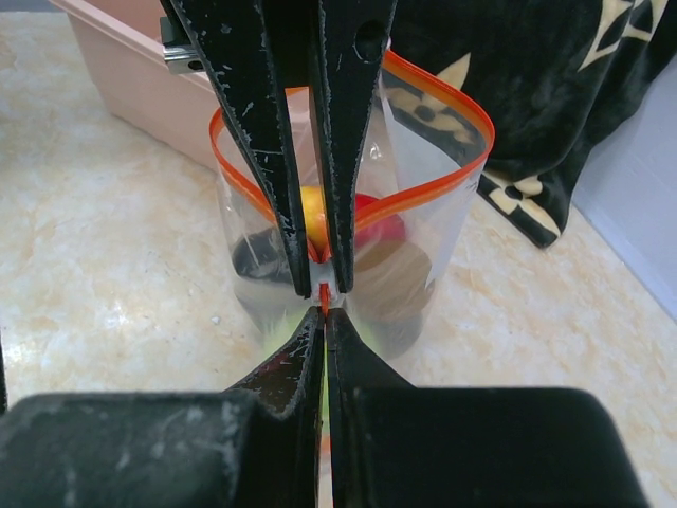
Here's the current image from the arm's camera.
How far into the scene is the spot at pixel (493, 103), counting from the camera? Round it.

20 inches, roughly.

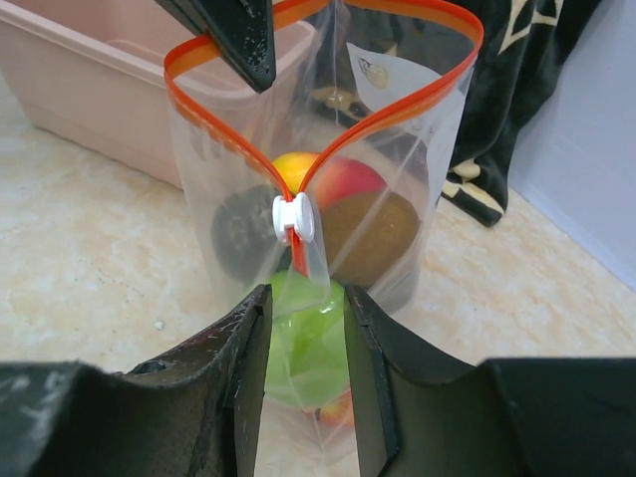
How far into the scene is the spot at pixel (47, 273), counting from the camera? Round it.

13 inches, roughly.

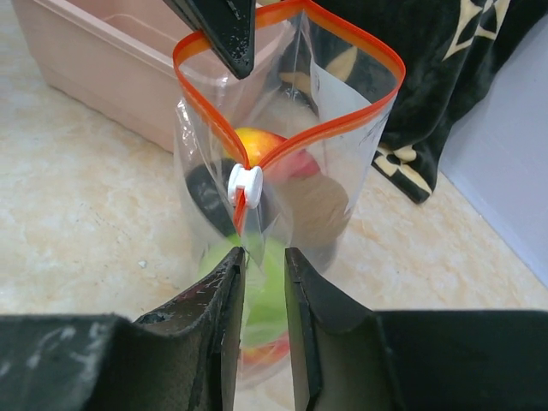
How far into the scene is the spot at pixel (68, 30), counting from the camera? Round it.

13 inches, roughly.

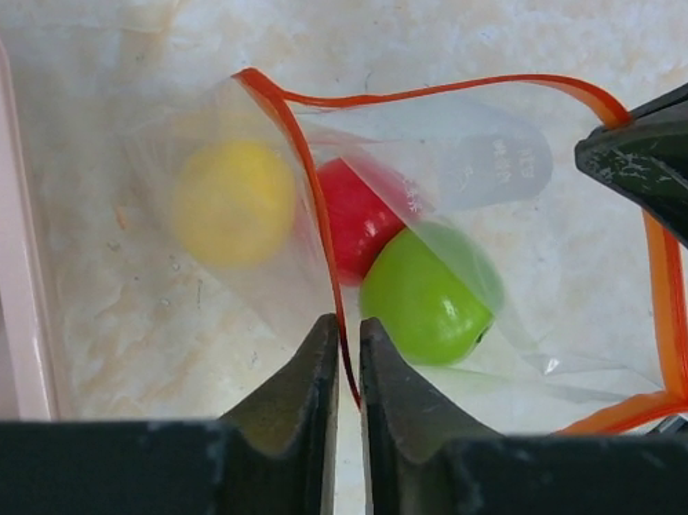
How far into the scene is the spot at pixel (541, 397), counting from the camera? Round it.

17 inches, roughly.

